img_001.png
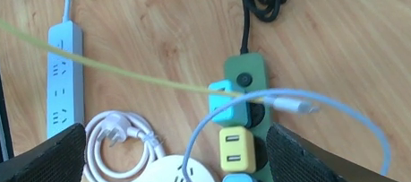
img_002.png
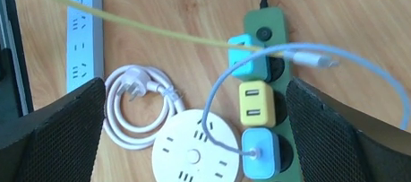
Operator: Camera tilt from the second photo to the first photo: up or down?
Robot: Up
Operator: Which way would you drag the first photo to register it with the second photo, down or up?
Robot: Up
